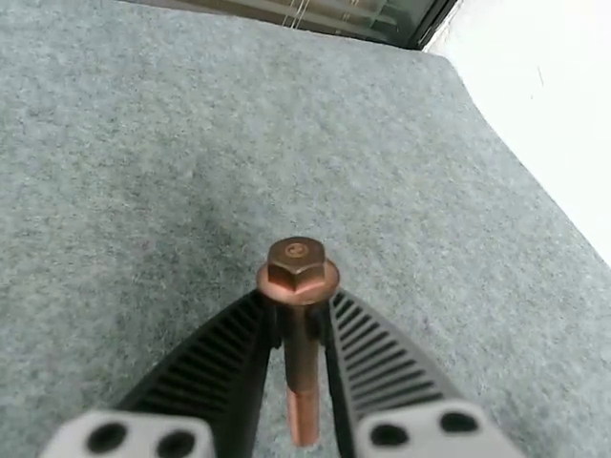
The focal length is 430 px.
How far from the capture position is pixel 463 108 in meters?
0.494

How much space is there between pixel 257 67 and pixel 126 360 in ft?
0.879

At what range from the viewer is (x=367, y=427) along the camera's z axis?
0.245 feet

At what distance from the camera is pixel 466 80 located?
1.690 feet

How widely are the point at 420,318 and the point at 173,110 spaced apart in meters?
0.216

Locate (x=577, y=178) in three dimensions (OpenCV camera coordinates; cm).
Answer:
(27.2, -5.2, 43.4)

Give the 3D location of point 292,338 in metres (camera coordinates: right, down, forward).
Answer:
(-0.003, 0.029, 0.117)

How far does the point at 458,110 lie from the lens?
19.11 inches

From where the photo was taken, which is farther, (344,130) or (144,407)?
(344,130)

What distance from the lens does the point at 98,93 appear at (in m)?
0.276

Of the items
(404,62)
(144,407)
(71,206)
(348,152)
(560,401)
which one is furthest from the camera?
(404,62)

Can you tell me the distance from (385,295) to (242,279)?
9.5 centimetres

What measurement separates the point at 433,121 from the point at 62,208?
354mm

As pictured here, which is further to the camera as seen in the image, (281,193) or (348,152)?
(348,152)

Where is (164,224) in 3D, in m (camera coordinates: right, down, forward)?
(-0.078, -0.003, 0.239)

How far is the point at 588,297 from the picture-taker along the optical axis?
14.60 inches

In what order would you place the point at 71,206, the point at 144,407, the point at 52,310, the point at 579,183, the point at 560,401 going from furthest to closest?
the point at 579,183
the point at 560,401
the point at 71,206
the point at 52,310
the point at 144,407

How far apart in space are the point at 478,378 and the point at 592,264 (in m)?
0.223

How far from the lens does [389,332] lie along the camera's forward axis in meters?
0.102

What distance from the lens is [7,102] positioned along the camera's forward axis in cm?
24.3

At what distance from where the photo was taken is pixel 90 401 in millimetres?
174

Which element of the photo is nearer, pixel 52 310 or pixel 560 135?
pixel 52 310

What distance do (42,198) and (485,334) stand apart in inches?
10.95
